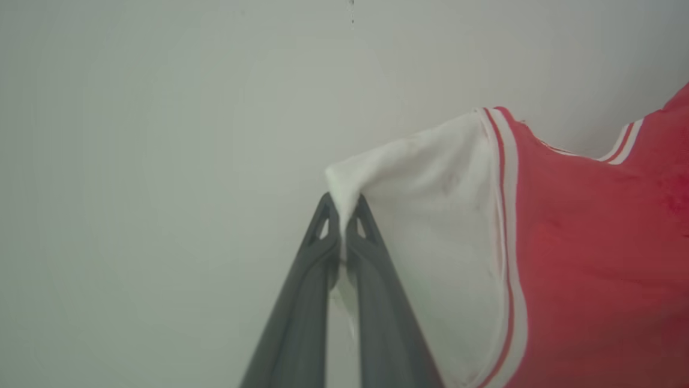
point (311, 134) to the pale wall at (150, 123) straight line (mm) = 147
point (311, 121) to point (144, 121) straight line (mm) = 152
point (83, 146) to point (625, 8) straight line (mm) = 590
